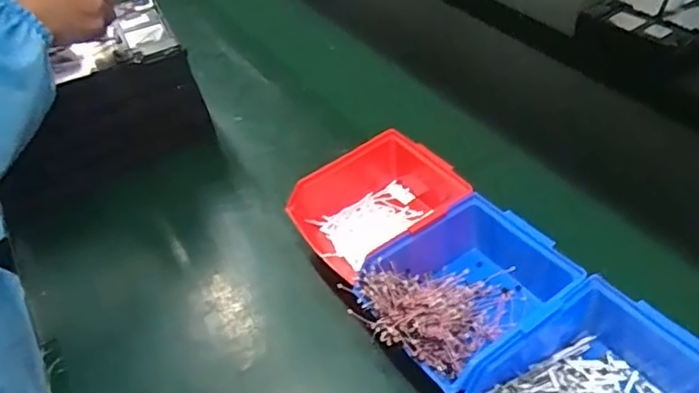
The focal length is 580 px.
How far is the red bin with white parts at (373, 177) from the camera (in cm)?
54.6
